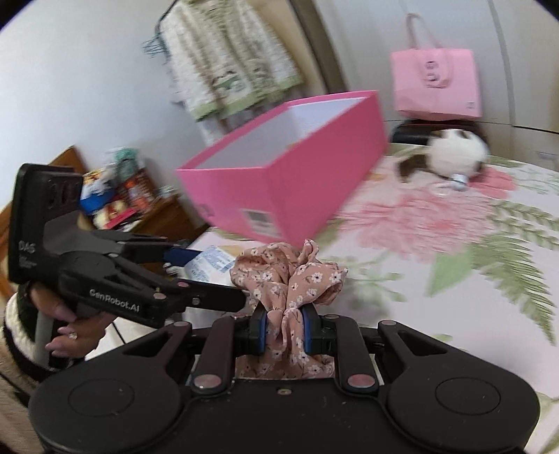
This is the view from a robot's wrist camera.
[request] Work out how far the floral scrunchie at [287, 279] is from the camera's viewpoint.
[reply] roughly 14.1 cm
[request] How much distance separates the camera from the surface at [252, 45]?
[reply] roughly 91.8 cm
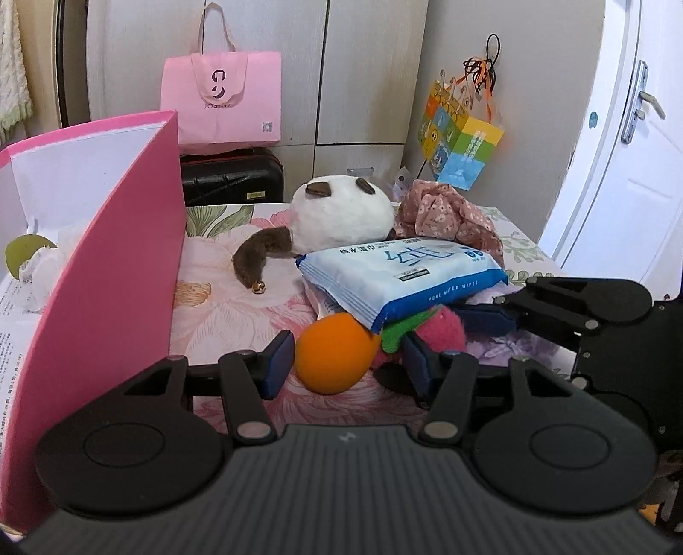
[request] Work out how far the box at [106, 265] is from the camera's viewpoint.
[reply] roughly 9.0 cm
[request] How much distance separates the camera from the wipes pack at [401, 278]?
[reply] roughly 16.1 cm
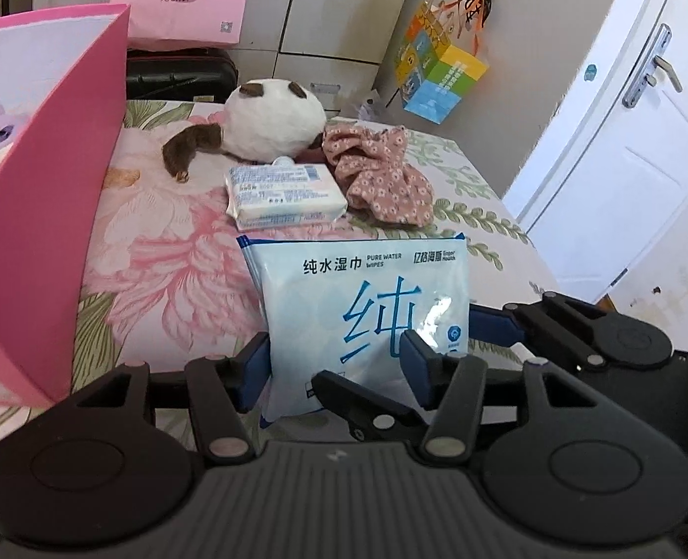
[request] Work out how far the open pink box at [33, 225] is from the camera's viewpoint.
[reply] roughly 10.2 cm
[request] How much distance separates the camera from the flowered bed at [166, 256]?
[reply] roughly 20.3 cm
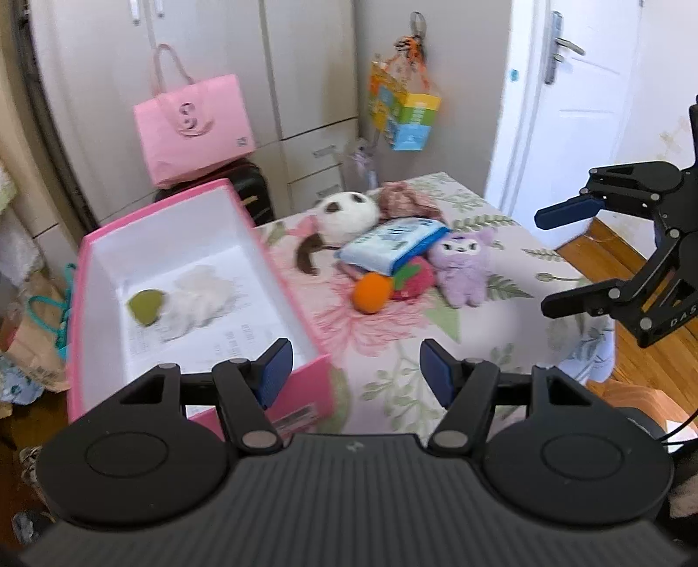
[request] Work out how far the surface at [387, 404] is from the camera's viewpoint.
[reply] roughly 28.0 cm
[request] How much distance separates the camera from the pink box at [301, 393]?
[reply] roughly 21.0 cm
